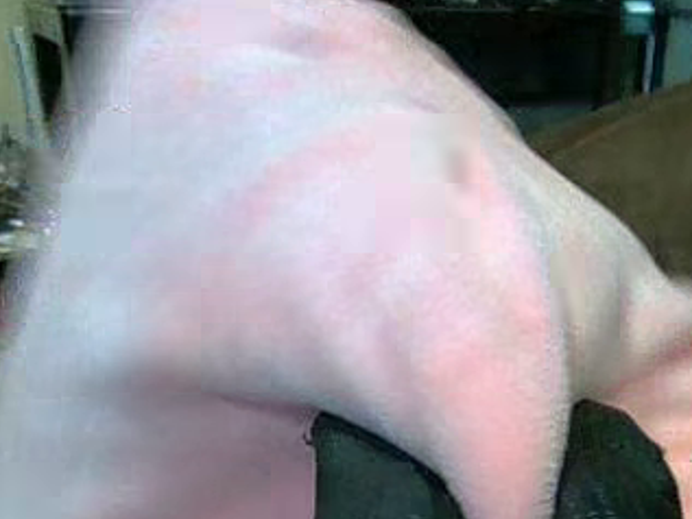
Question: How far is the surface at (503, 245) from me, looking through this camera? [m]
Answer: 0.084 meters.

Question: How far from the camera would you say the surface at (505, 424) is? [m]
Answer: 0.069 meters.

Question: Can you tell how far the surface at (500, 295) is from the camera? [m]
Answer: 0.077 meters.

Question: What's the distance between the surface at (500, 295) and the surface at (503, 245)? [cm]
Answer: 0.8 centimeters.

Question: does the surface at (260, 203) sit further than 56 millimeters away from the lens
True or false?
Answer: True.

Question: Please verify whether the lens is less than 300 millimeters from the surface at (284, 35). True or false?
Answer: True.

